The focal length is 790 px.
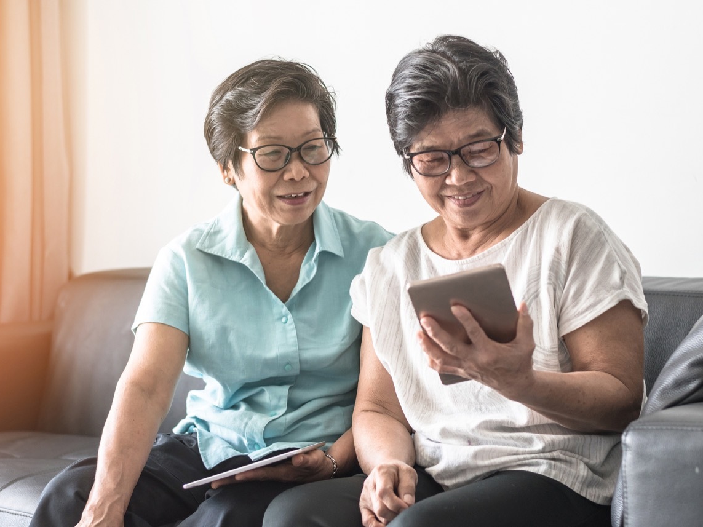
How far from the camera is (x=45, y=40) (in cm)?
289

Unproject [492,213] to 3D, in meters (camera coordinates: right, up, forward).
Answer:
(0.25, 0.09, 1.39)

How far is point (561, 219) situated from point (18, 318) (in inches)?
85.0

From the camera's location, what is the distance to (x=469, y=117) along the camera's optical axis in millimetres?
1346

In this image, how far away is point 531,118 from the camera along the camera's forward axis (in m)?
2.07

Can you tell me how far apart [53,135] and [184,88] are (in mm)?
562

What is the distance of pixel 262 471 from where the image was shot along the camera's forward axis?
141 centimetres

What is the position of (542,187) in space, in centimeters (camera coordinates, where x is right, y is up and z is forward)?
(50, 20, 206)

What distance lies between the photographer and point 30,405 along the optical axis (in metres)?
2.45

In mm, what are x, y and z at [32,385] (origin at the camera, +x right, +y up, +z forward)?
(-999, -382, 2453)

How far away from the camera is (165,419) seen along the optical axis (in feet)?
7.04

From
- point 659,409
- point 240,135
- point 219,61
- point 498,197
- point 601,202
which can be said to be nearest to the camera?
point 659,409

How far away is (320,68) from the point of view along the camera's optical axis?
2.45 metres

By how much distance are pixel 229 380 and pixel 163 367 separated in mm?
140

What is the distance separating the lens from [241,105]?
5.30 feet

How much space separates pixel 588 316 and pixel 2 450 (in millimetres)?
1606

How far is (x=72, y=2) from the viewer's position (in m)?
3.02

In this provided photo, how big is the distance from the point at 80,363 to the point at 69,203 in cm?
88

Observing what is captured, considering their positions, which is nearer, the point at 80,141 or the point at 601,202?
the point at 601,202

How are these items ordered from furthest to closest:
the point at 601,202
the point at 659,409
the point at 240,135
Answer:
the point at 601,202
the point at 240,135
the point at 659,409

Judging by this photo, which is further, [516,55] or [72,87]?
[72,87]

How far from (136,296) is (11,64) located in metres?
1.07

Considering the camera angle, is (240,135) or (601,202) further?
(601,202)
